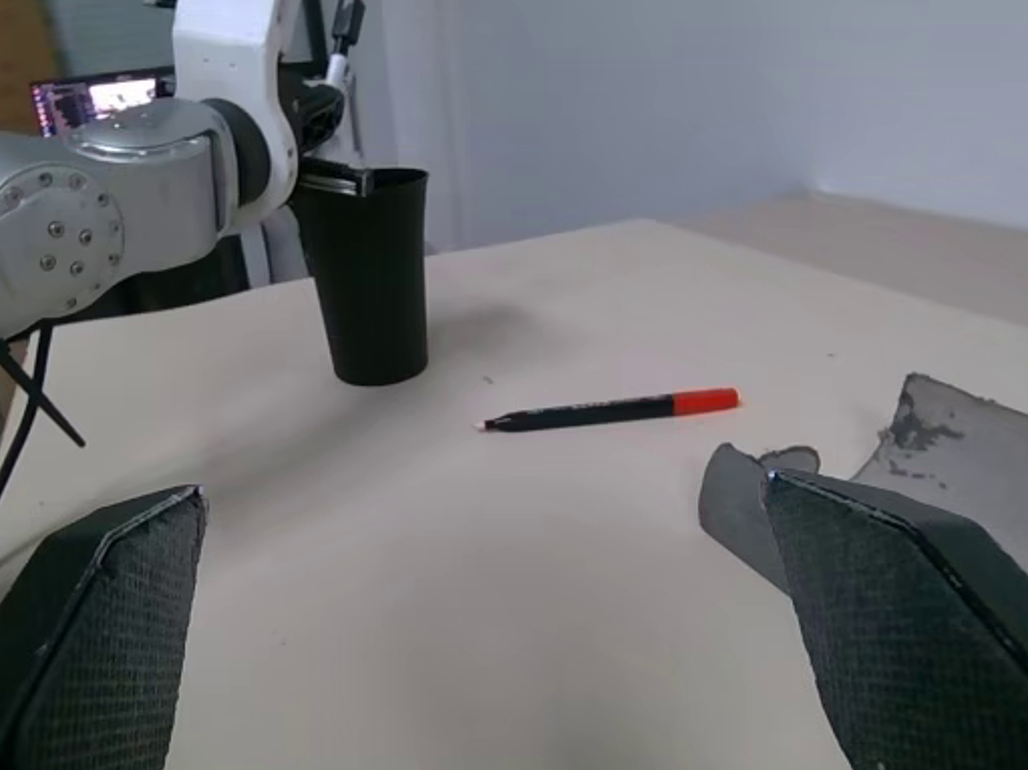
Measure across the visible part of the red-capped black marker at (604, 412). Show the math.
Real size ≈ 13.2 cm
Opposite edges: (477, 427), (739, 397)
Size in the image = √((739 − 477)² + (427 − 397)²) = 264 px
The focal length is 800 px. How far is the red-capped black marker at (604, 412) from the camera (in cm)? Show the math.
Distance = focal length × real size / size in the image = 800 × 13.2 / 264 = 40.0 cm
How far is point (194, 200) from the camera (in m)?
0.311
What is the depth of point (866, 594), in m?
0.079
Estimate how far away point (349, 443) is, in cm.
41.5
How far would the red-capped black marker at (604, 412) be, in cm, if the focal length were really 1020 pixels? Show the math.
Distance = focal length × real size / size in the image = 1020 × 13.2 / 264 = 51.0 cm
